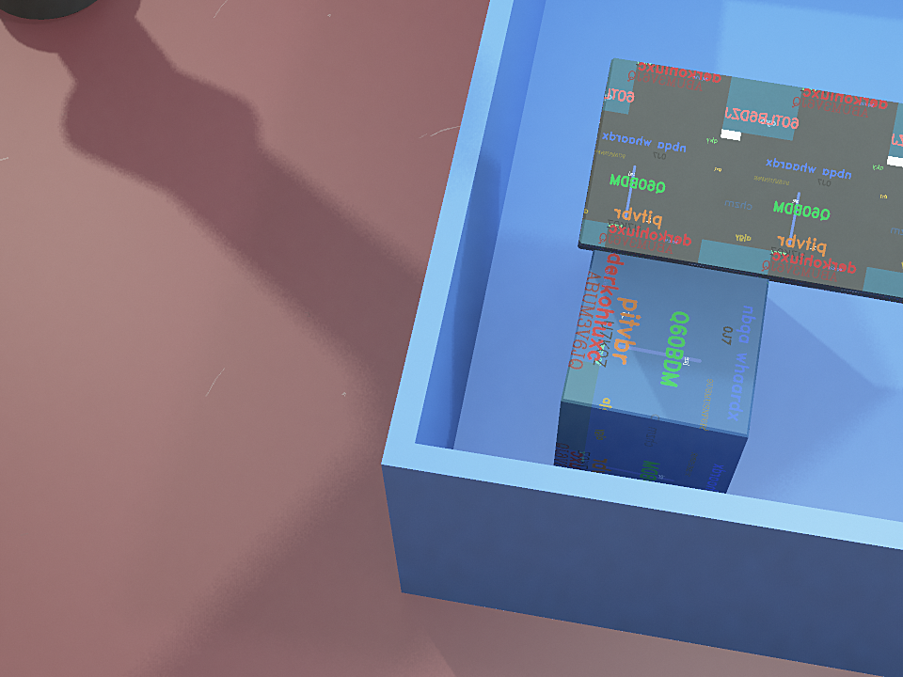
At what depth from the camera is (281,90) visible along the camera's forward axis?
0.65 m

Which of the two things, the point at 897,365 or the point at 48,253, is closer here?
the point at 897,365

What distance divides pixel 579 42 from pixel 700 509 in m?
0.32

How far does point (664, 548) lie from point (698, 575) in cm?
2.3

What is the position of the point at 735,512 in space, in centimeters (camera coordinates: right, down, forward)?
(8.7, 5.4, 40.4)

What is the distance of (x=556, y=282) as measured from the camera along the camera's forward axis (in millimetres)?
586

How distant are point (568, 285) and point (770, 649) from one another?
180 mm

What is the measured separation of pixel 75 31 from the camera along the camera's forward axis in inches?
26.44

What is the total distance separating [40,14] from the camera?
668 millimetres

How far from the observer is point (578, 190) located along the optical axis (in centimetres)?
61.1

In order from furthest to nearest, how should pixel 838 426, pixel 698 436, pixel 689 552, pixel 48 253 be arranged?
pixel 48 253
pixel 838 426
pixel 698 436
pixel 689 552

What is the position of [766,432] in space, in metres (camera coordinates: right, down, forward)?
(0.131, 0.039, 0.547)

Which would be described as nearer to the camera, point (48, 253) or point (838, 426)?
point (838, 426)

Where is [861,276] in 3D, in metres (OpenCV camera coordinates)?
(0.132, -0.020, 0.424)

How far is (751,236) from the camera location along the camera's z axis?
0.43 metres

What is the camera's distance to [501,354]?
568 mm

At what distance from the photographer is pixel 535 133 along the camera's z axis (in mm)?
629

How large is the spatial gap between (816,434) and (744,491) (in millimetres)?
41

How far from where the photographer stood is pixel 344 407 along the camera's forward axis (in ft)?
1.84

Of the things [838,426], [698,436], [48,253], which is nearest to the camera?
[698,436]

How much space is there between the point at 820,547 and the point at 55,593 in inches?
11.66

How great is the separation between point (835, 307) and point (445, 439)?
7.52 inches

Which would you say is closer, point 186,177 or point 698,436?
point 698,436
